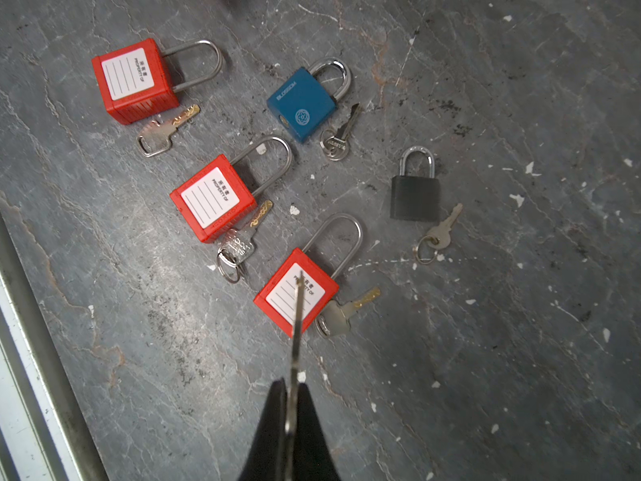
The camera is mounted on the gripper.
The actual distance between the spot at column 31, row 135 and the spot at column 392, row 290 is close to 0.289 meters.
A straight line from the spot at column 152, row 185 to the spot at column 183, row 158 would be 0.029 meters long.
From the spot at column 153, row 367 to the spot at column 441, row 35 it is 0.318 meters.
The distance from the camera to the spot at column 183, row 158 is 0.191 meters.
